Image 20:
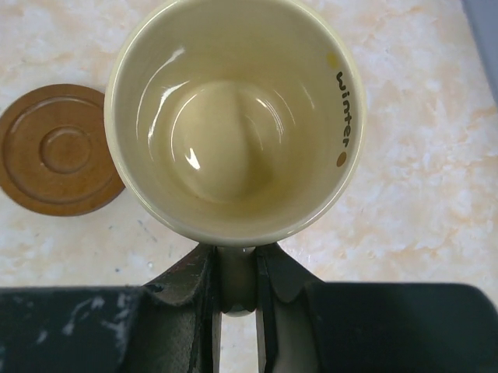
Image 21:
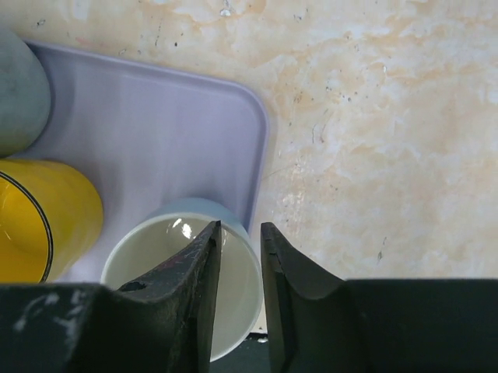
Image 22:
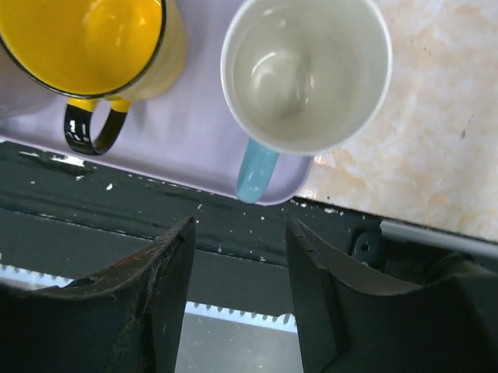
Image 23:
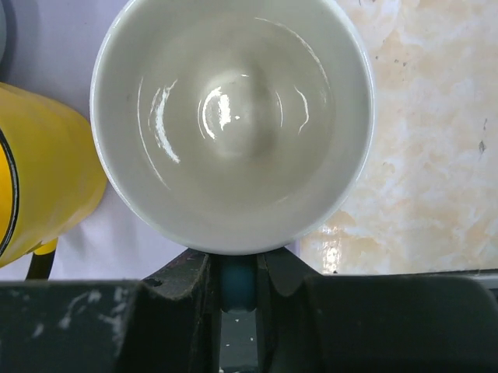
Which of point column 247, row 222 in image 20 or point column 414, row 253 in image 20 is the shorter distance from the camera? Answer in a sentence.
Point column 247, row 222 in image 20 is nearer.
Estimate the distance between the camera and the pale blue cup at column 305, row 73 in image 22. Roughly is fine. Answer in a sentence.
The pale blue cup at column 305, row 73 in image 22 sits about 9 inches away.
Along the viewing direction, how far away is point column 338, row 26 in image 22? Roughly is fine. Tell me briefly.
Around 6 inches.
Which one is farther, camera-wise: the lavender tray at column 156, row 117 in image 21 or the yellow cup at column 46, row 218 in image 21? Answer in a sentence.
That would be the lavender tray.
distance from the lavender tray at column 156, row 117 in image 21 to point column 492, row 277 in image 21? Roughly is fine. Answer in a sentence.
They're about 13 inches apart.
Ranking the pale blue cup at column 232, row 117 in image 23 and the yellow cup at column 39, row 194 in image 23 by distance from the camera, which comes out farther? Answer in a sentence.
The pale blue cup is more distant.
